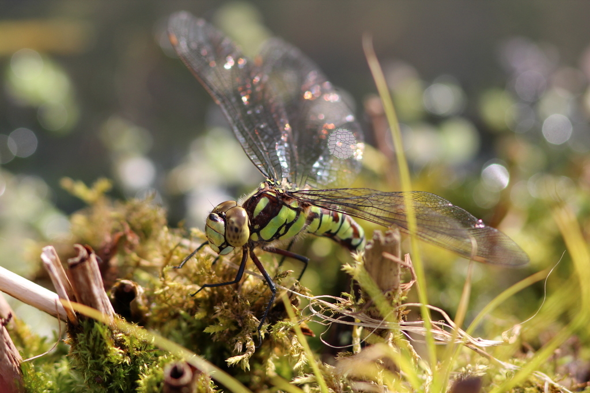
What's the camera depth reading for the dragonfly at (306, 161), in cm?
about 10.4 cm

